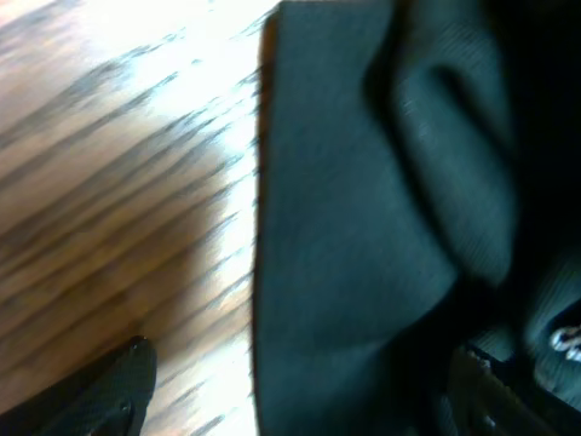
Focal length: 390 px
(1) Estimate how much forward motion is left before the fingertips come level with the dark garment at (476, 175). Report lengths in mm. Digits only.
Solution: 29
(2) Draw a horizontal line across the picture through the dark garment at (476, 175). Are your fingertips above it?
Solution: no
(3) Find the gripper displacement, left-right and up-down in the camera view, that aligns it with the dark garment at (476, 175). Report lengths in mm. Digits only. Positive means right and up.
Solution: (+47, +37)
